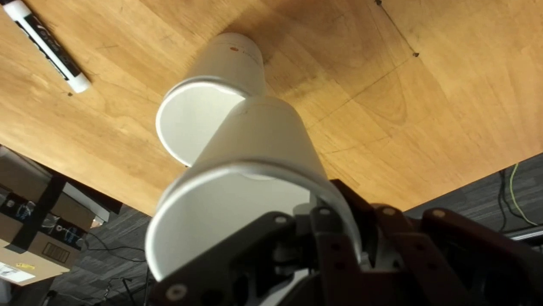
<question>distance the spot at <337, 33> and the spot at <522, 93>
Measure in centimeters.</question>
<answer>about 21.4 centimetres</answer>
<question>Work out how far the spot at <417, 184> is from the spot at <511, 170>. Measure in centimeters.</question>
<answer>about 160.7 centimetres</answer>
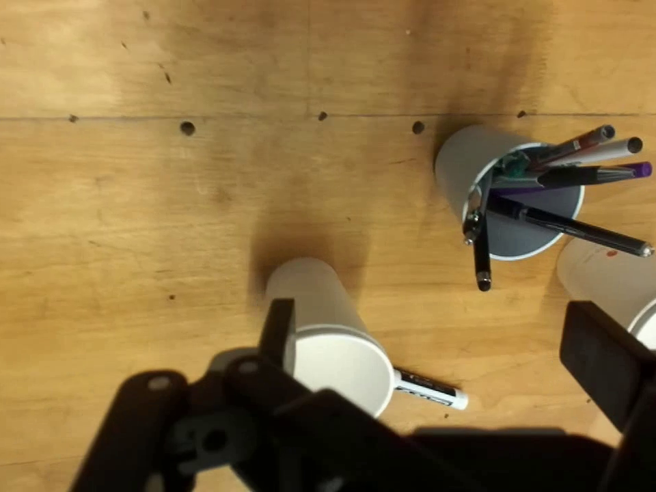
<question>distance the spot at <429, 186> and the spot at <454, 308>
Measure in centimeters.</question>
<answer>about 12.2 centimetres</answer>
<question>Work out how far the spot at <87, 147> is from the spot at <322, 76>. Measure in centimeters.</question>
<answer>about 16.0 centimetres</answer>
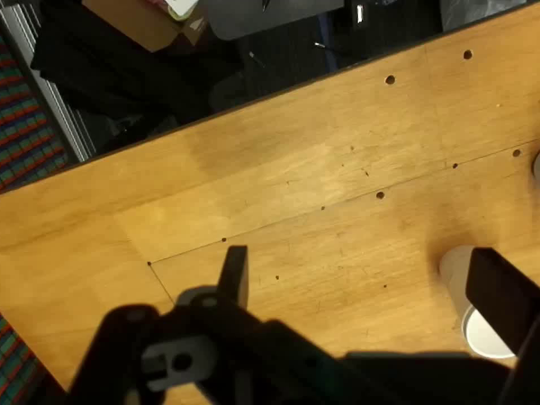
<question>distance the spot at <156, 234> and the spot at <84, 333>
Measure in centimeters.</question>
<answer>about 20.0 centimetres</answer>
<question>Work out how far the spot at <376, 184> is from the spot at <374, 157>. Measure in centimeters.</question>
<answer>about 3.4 centimetres</answer>
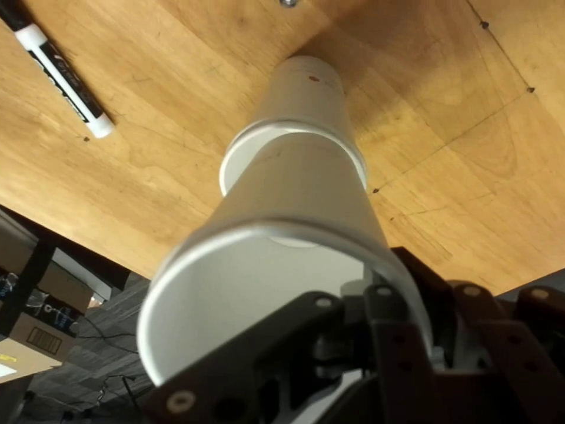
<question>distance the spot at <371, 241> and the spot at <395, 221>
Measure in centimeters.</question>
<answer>about 32.3 centimetres</answer>
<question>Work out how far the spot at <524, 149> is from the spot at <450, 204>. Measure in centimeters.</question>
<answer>about 8.3 centimetres</answer>
